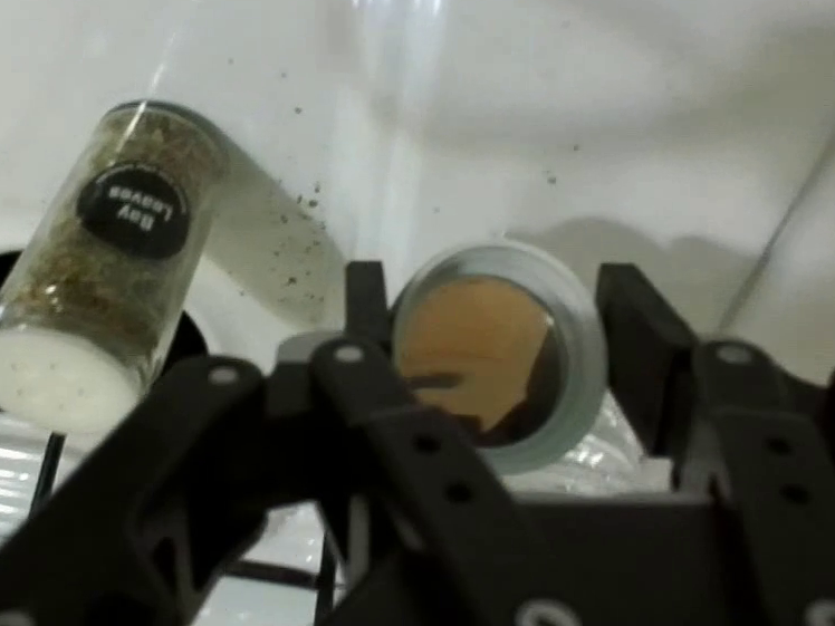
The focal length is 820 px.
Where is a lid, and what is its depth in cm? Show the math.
Pixel: (507, 360)
Edges: (423, 268), (592, 426)
Apparent size = √((592 − 423)² + (426 − 268)²) = 231 px
Real size ≈ 4.6 cm
Depth = focal length × real size / apparent size = 820 × 4.6 / 231 = 16.3 cm
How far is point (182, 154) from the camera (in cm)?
22.7
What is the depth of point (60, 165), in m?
0.27
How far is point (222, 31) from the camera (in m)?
0.22
